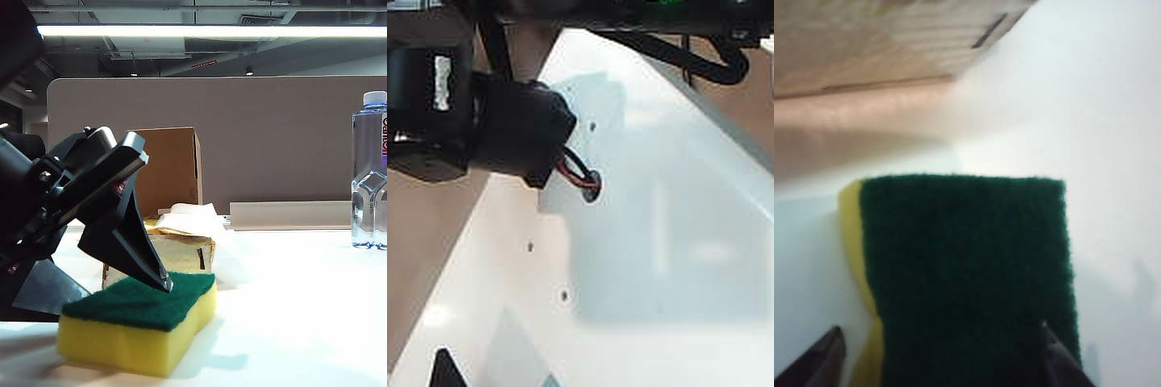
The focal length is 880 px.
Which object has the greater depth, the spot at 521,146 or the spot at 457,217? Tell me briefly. The spot at 457,217, by depth.
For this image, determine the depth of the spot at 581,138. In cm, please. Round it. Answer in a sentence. That's 56 cm.
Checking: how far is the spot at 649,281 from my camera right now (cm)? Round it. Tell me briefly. 50 cm or so.
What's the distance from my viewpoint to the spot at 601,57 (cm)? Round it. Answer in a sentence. I'd say 56 cm.
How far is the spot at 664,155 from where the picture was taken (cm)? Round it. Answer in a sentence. I'd say 50 cm.
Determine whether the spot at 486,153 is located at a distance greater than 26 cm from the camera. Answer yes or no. Yes.
